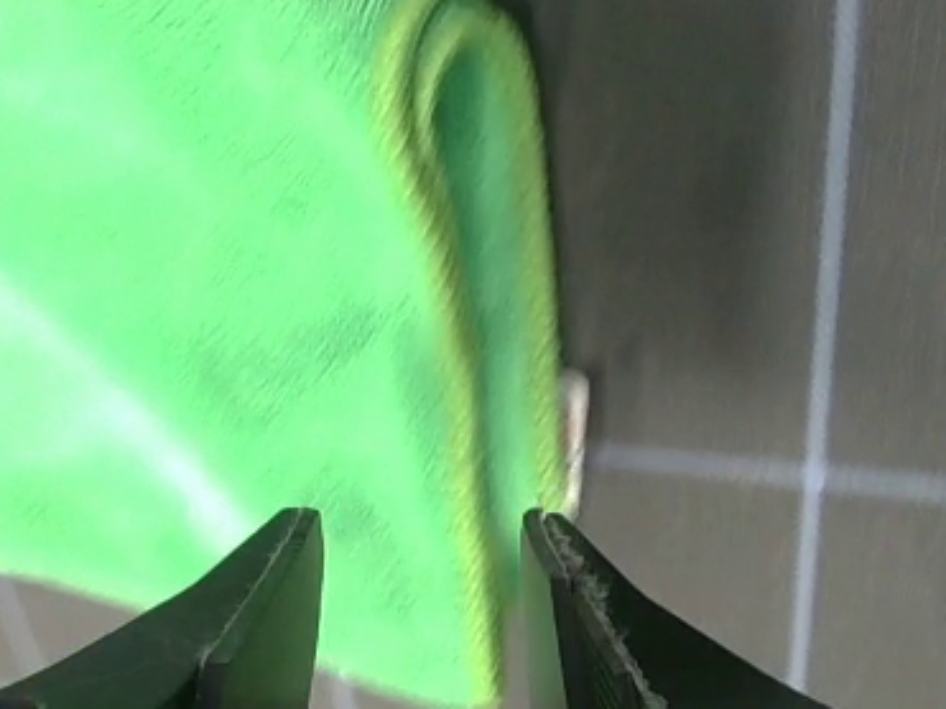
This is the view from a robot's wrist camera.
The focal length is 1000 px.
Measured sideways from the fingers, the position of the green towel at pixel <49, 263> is 71mm left.
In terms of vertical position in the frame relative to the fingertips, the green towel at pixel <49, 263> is further up.
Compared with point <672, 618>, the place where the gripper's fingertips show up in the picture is higher.
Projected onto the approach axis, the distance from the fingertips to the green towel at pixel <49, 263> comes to 60mm.
